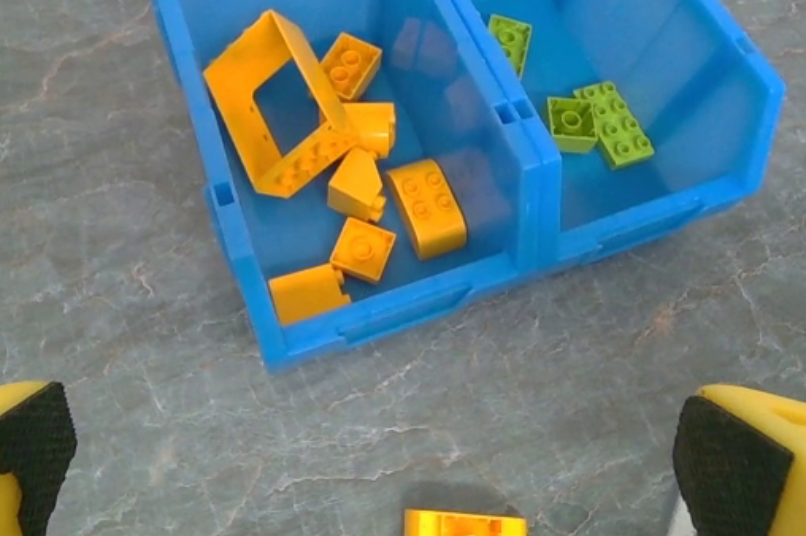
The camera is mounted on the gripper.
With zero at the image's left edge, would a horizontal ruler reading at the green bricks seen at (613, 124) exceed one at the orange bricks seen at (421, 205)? yes
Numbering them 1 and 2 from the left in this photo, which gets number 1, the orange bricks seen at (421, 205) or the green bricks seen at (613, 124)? the orange bricks
